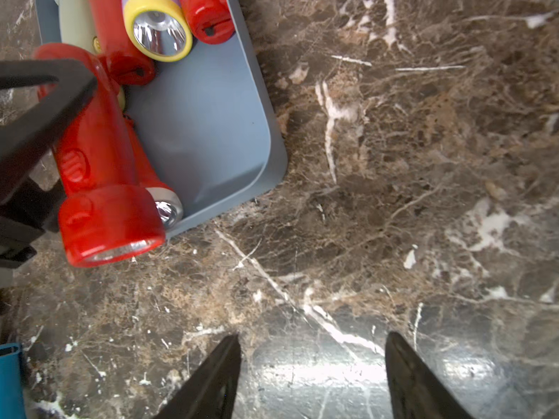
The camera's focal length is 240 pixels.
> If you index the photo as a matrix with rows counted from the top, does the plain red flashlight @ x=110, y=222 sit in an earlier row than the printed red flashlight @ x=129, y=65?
no
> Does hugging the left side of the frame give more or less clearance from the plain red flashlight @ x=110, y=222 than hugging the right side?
less
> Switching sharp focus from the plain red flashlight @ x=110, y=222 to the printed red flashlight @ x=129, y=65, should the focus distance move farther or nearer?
farther
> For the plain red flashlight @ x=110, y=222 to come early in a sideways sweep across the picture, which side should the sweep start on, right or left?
left
